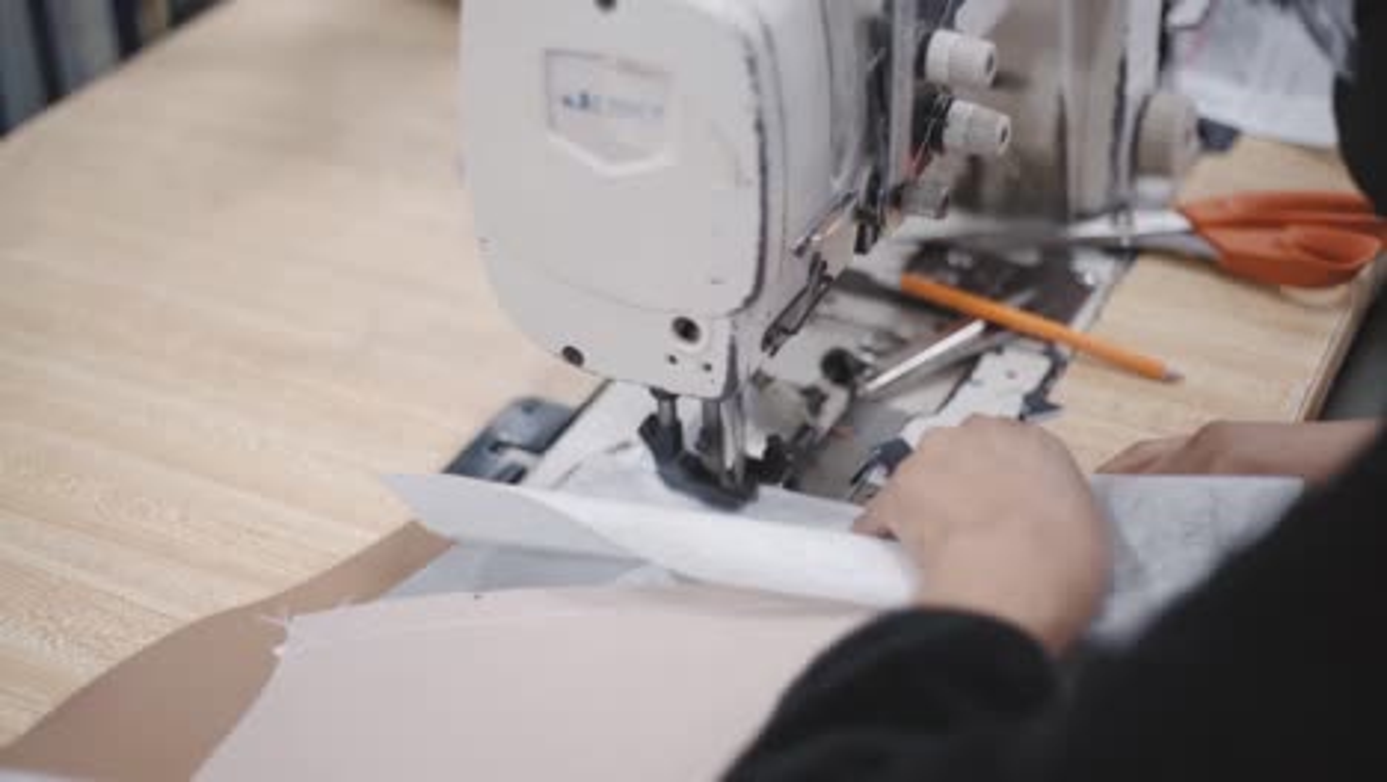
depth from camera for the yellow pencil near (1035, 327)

1.29 m

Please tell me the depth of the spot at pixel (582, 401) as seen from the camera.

1.27 m

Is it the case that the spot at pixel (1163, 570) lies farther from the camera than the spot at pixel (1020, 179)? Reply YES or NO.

NO

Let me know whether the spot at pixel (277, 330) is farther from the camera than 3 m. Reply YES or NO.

NO

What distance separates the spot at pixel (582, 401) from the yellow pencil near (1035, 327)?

0.23 m

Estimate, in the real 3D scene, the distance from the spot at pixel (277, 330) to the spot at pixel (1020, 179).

0.40 m

